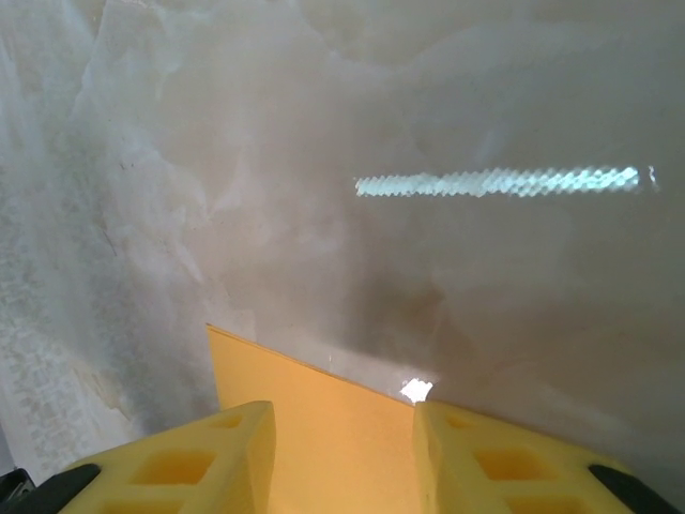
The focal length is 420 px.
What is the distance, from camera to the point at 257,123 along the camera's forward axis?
0.102 m

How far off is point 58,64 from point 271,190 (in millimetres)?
127

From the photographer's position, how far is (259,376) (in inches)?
5.12

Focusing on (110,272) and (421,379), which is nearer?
(421,379)

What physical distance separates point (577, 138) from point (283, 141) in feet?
0.203

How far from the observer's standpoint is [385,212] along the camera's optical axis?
85 mm

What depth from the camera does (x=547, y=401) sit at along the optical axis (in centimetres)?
7.4

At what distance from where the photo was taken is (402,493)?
0.103 metres

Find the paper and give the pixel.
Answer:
[322,429]

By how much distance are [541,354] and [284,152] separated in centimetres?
6.9

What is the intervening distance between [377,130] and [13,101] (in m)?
0.220

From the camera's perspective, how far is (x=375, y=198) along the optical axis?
86 mm

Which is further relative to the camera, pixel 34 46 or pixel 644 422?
pixel 34 46

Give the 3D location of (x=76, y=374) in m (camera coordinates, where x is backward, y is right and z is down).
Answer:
(-0.263, -0.168, 0.071)

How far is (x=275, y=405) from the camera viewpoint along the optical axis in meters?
0.129

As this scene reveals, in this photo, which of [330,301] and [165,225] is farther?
[165,225]

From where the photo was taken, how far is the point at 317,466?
12.3cm

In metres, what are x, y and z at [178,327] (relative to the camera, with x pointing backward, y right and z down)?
(-0.157, -0.062, 0.024)
